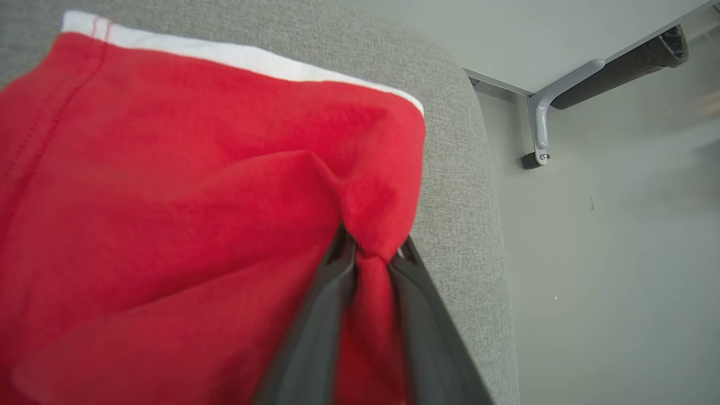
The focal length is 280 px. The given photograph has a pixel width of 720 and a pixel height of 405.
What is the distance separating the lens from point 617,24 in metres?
0.493

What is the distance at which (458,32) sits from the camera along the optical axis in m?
0.539

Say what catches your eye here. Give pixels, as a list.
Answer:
- grey cushion [462,185]
- red garment [168,197]
- thin white band [253,56]
- pale floor [619,253]
- grey metal bracket [540,113]

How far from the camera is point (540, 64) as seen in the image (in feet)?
2.017

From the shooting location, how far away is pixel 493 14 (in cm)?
49.6

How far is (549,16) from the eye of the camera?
0.491 m

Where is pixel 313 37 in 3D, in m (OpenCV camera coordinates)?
(-0.026, -0.093, 0.155)

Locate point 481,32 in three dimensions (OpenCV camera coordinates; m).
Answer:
(0.239, -0.331, 0.533)

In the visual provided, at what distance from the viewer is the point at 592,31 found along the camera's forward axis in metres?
0.515

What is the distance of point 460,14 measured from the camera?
0.499 m

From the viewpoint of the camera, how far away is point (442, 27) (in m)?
0.522
